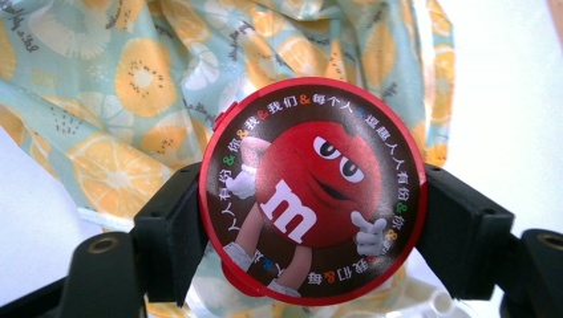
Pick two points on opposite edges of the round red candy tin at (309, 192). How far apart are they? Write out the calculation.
Real span: about 6.4 cm
Edge pixels: (199, 192), (425, 192)
Span in the image = 425 - 199 = 226 px
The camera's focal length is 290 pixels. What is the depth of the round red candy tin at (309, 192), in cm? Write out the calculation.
Distance from the camera = focal length * real span / span in the image = 290 * 6.4 / 226 = 8.2 cm
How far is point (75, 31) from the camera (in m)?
0.17
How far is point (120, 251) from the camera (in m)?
0.06
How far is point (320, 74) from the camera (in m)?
0.21
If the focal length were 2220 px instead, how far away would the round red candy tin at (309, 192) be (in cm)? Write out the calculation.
Distance from the camera = focal length * real span / span in the image = 2220 * 6.4 / 226 = 62.9 cm
